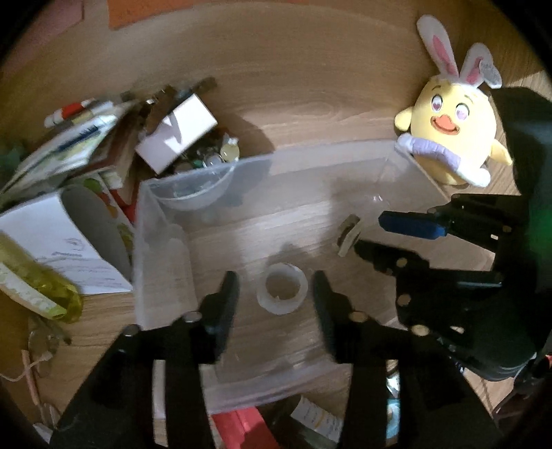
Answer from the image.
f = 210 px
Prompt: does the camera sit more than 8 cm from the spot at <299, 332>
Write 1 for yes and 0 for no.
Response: 1

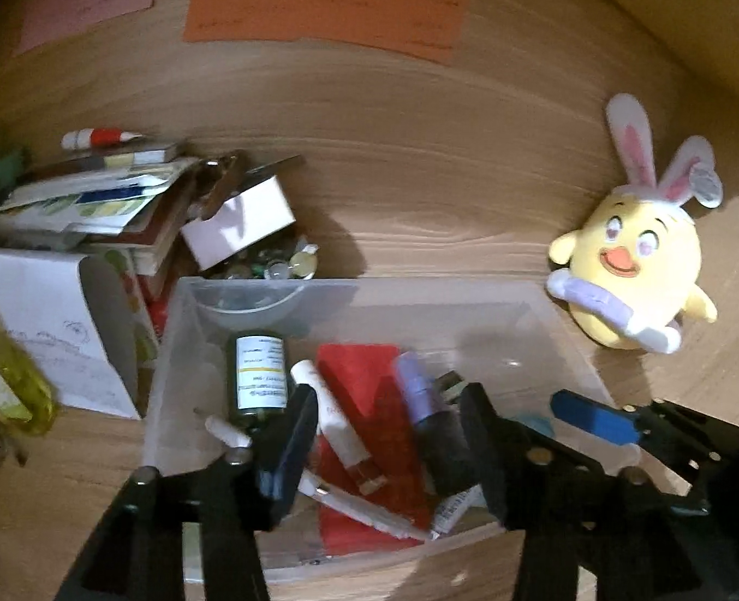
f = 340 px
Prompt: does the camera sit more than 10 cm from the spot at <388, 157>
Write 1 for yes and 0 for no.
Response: 1

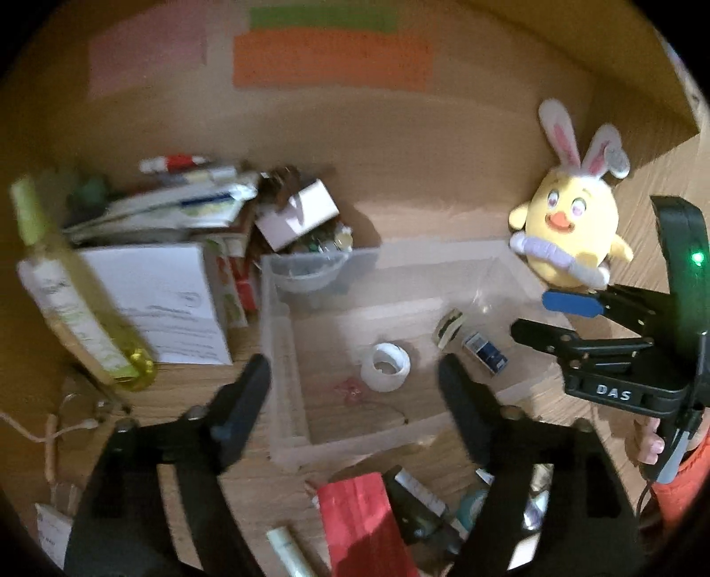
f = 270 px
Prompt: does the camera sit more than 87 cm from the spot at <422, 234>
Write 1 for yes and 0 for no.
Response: 0

